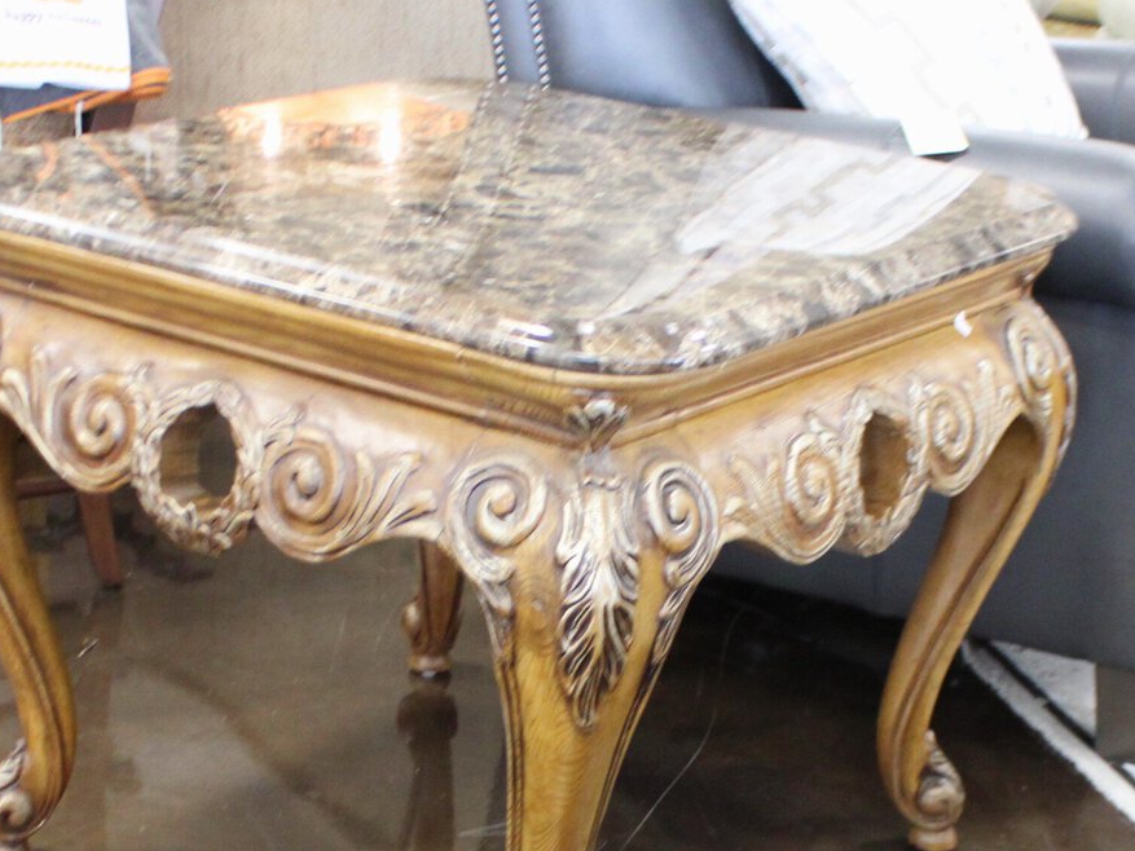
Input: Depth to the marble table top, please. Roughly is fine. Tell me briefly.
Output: Estimated at 187 centimetres.
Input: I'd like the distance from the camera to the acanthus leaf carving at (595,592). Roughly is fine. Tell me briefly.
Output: Depth: 166 centimetres.
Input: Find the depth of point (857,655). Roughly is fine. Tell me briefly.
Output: That's 275 centimetres.
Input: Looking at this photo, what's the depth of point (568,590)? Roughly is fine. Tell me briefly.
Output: Point (568,590) sits about 167 centimetres away.
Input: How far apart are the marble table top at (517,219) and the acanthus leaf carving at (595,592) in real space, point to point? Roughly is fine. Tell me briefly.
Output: About 35 centimetres, straight-line.
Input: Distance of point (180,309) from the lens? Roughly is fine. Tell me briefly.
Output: It's about 181 centimetres away.
